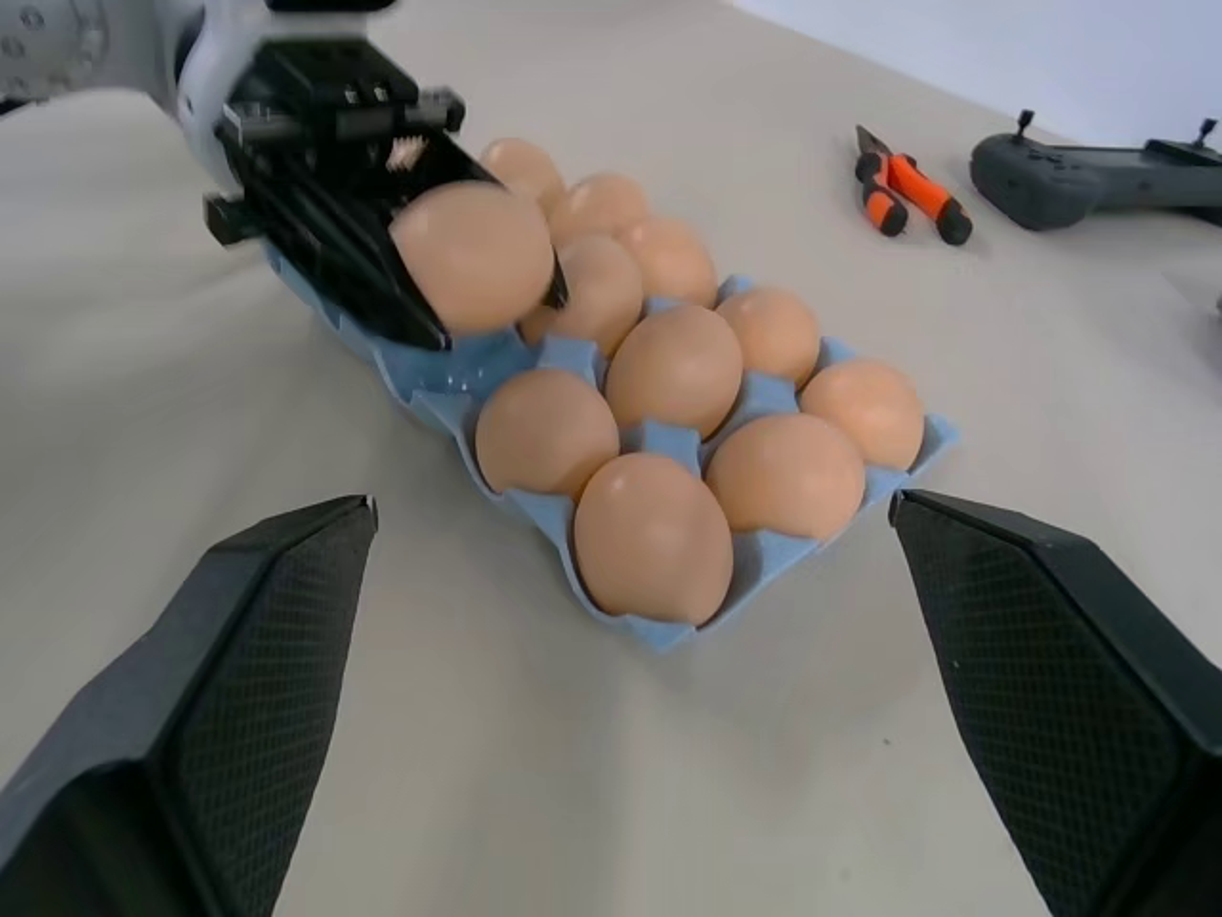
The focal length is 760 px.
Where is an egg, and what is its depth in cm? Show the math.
Pixel: (652, 533)
Edges: (643, 616), (665, 457)
Apparent size = sqrt((665 - 643)**2 + (616 - 457)**2) = 161 px
Real size ~ 4.1 cm
Depth = focal length * real size / apparent size = 760 * 4.1 / 161 = 19.4 cm
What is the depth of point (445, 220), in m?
0.209
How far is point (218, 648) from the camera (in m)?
0.063
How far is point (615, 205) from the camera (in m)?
0.310
